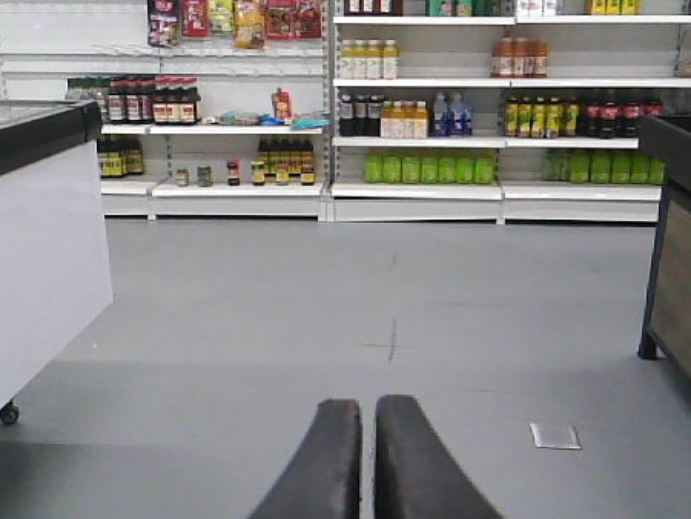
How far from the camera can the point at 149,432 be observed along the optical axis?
1.981 m

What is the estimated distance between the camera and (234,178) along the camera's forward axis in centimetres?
404.8

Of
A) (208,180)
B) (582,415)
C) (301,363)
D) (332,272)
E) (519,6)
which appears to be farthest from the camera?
(208,180)

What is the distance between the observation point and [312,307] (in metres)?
2.814

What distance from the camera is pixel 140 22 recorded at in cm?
411.5

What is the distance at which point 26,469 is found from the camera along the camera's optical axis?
5.994 ft

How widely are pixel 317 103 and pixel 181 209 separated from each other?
933mm

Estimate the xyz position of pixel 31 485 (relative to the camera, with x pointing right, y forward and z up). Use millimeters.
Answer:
(-717, 1760, -518)

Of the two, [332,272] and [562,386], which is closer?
[562,386]

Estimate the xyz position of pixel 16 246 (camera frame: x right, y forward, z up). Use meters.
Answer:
(-0.637, 1.492, 0.025)

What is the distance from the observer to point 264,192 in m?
3.952

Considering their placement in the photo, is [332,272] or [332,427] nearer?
[332,427]

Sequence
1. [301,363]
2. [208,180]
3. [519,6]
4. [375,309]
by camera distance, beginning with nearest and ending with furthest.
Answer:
[301,363], [375,309], [519,6], [208,180]

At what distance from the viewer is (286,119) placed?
4.063 meters

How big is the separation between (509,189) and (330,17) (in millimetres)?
1297

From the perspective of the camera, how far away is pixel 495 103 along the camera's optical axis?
4075 mm

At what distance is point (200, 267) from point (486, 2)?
198.1cm

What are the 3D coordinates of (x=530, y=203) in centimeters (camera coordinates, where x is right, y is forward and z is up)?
(93.9, 384.6, 28.6)

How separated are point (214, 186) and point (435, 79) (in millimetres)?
1306

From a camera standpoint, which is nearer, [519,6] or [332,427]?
[332,427]

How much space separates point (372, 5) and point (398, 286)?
4.999 feet

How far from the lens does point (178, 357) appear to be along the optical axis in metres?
2.416

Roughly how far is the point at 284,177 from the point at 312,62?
25.34 inches
